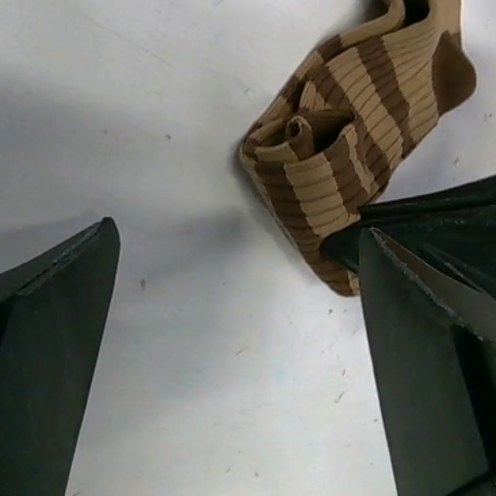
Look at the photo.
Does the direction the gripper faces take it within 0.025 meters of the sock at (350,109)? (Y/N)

N

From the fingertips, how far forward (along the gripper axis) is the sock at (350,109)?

0.072 meters

